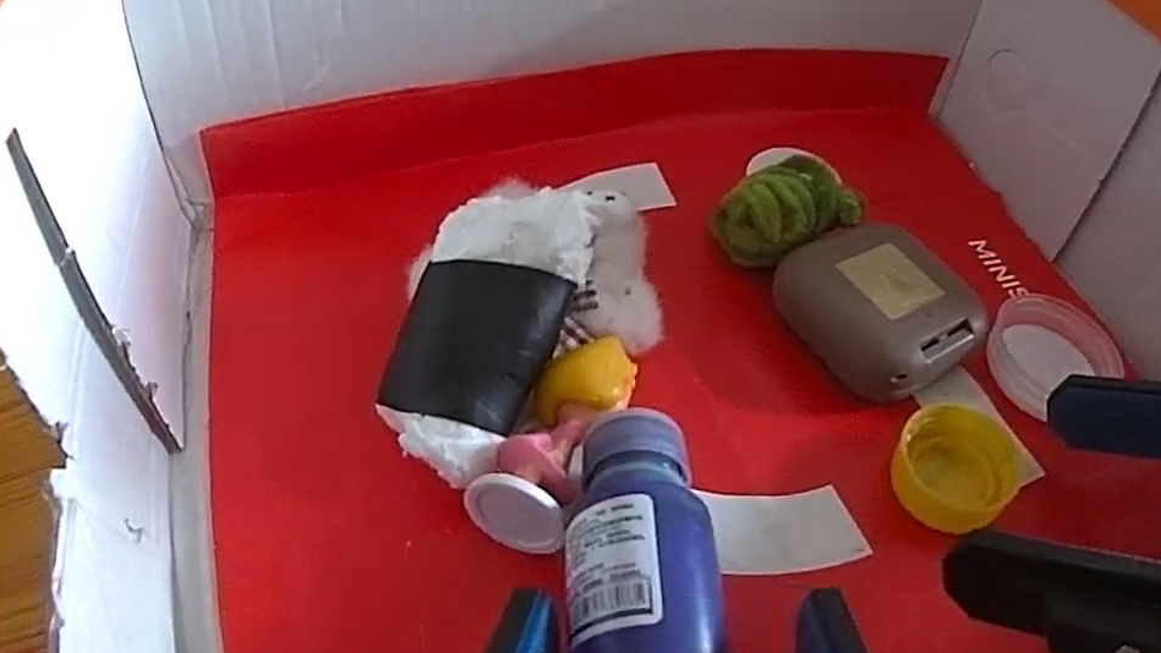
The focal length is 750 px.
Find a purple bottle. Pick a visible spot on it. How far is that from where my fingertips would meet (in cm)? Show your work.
Where the fingertips would meet: pixel (675, 615), depth ≈ 13.1 cm
Purple bottle: pixel (644, 572), depth ≈ 11.6 cm
Ahead = object depth - fingertip depth = 11.6 - 13.1 = -1.5 cm
Right of the fingertips ≈ -0.5 cm
Down from the fingertips ≈ -1.1 cm
Distance = √(ahead² + right² + down²) = √((-1.5)² + (-0.5)² + (-1.1)²) = 1.9 cm
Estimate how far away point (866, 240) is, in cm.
19.1
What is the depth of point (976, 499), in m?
0.162
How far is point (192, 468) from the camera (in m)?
0.143
